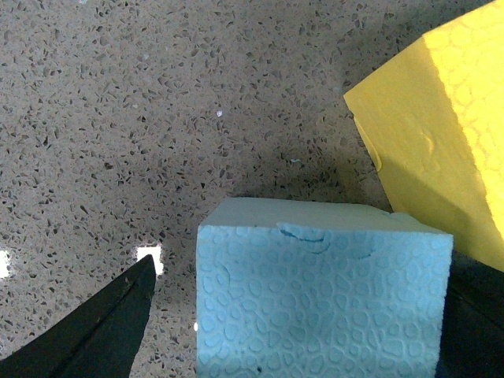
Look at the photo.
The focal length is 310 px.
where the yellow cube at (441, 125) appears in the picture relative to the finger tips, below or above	Above
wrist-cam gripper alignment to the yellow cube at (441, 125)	Right: 4 cm, up: 5 cm
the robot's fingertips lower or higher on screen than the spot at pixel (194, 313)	Higher
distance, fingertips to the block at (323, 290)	3 cm
